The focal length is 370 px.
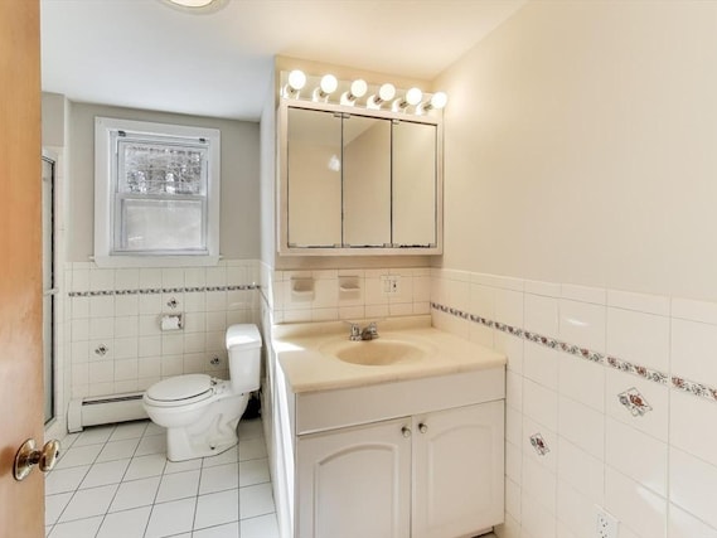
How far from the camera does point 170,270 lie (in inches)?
99.3

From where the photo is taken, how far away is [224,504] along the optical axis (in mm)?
1758

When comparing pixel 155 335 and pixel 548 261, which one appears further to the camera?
pixel 155 335

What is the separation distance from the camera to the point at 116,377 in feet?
8.00

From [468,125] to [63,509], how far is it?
8.71 ft

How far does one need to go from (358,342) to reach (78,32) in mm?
1867

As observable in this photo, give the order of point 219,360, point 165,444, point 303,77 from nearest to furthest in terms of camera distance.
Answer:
point 303,77 < point 165,444 < point 219,360

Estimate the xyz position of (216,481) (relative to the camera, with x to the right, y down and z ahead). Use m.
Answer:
(-0.77, 1.14, 1.92)

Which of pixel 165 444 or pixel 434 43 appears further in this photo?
pixel 165 444

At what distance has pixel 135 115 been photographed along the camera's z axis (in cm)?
241

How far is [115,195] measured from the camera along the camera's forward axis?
7.91ft

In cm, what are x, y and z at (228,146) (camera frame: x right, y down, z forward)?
(-96, -90, 264)

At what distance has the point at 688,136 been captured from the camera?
3.16ft

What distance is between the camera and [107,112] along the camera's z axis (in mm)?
2350

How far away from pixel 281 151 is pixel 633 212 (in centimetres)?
136

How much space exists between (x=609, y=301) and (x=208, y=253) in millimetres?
2375

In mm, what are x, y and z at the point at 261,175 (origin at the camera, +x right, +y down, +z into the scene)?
(-710, -677, 2618)

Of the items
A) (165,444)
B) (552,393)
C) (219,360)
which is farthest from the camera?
(219,360)

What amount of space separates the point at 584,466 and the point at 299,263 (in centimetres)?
138

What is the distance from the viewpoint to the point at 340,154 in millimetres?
1836

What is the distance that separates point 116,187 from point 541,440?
2815 millimetres

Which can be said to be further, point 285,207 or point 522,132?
point 285,207

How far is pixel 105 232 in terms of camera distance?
2.35 m
